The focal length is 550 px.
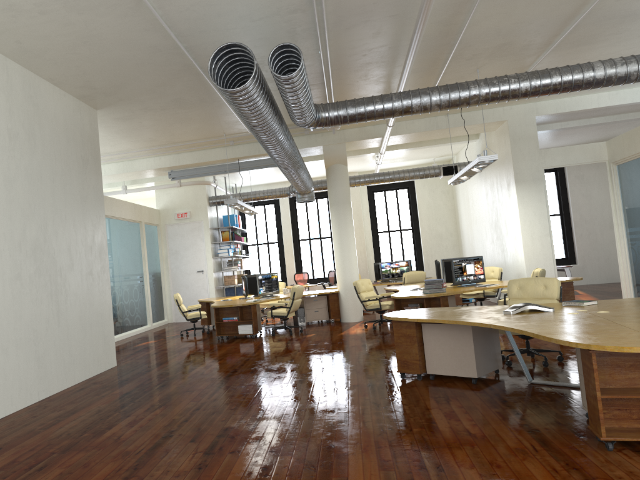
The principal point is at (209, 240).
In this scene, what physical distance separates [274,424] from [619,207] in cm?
1014

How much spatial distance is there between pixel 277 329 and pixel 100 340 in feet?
13.6

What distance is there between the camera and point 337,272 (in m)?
13.1

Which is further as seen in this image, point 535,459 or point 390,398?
point 390,398

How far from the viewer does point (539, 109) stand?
1179cm

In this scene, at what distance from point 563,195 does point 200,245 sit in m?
11.9

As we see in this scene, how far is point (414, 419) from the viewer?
4895 mm

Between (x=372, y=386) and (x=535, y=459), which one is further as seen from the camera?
(x=372, y=386)

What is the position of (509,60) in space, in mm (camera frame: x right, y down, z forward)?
(4861, -2914, 8987)

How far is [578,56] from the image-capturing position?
9109 millimetres

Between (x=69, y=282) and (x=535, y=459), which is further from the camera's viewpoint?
(x=69, y=282)

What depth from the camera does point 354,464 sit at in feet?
13.0

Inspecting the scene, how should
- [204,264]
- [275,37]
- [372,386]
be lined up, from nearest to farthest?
[372,386] < [275,37] < [204,264]

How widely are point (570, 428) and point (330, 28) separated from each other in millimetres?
5216

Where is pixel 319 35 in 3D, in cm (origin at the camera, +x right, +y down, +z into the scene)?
(144, -267, 722)

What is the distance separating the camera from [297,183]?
1297 centimetres

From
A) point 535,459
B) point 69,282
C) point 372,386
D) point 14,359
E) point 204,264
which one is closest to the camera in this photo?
point 535,459

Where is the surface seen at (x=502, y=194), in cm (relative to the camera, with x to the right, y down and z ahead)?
(682, -105, 1290)

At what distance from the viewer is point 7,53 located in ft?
23.1

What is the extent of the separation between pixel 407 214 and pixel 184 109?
19288 millimetres

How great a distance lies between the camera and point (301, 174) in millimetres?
12087

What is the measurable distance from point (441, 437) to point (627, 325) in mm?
1709

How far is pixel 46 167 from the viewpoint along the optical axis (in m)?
7.85
